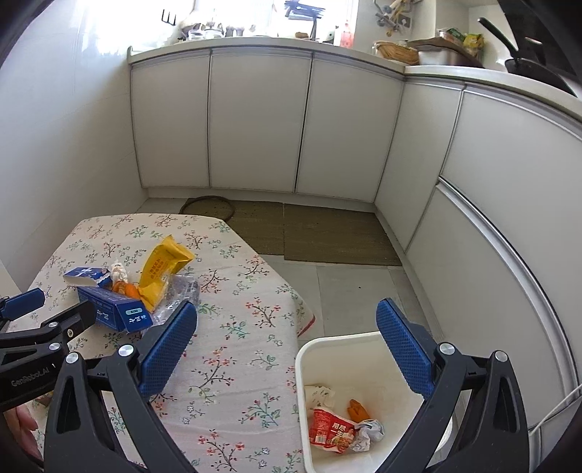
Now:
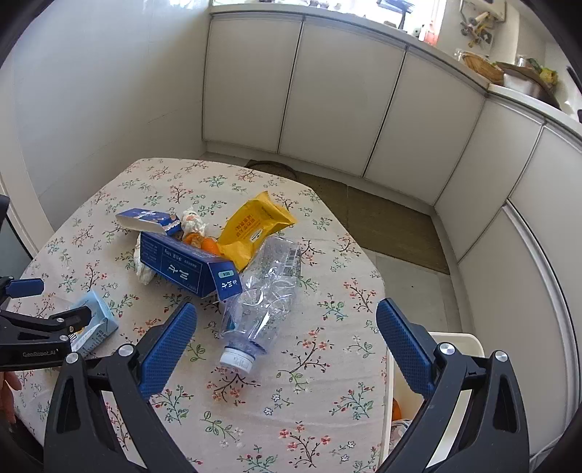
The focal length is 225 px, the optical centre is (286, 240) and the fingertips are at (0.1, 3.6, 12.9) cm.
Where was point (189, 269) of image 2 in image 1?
[108, 311]
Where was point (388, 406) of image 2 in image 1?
[300, 414]
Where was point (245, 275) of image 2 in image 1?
[156, 310]
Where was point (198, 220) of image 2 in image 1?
[122, 270]
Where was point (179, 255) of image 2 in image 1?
[100, 302]
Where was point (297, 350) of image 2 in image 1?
[203, 368]
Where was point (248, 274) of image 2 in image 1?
[158, 309]
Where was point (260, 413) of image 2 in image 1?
[180, 422]
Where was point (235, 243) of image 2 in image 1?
[151, 284]
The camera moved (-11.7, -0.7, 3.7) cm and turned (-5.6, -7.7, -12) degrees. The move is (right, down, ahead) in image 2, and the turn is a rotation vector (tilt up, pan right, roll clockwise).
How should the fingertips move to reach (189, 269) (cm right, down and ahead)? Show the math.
In image 1: (108, 311)
Lens distortion: too large to triangulate
Depth ≈ 21.3 cm
Right of the camera ≈ -9.9 cm
Down from the camera ≈ 2.9 cm
Offset = (right, down, depth) - fingertips = (-9.9, 2.9, 21.3) - (0.1, 3.6, 12.9) = (-10.0, -0.7, 8.4) cm
Is that point where the fingertips would close? no
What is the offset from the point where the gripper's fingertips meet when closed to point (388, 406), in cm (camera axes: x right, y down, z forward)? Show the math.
In image 1: (300, 414)
Lens distortion: too large to triangulate
Depth ≈ 19.0 cm
Right of the camera ≈ 12.0 cm
Down from the camera ≈ 19.5 cm
Offset = (right, down, depth) - fingertips = (12.0, 19.5, 19.0) - (0.1, 3.6, 12.9) = (11.9, 15.9, 6.1) cm
Is that point where the fingertips would close? no
